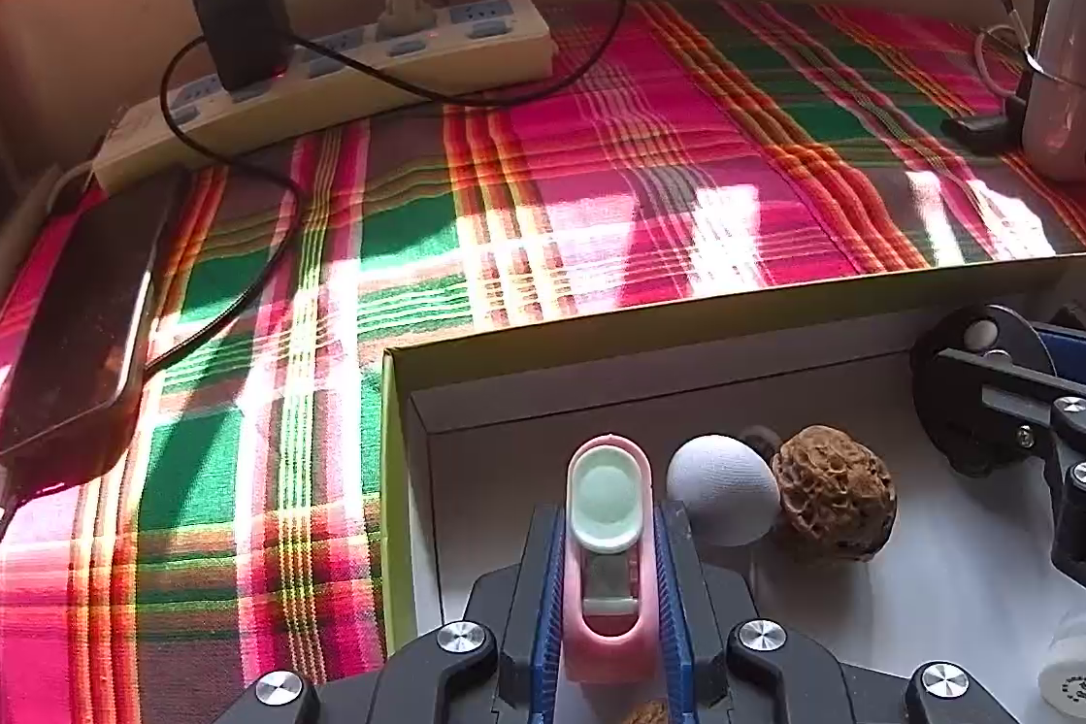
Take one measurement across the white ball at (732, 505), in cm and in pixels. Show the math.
Real size ≈ 2.6 cm
Endpoints: (692, 440), (755, 542)
Apparent size = √((755 - 692)² + (542 - 440)²) = 120 px
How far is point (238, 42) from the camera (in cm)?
22.4
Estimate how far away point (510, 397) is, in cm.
14.3
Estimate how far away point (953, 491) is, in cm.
13.9
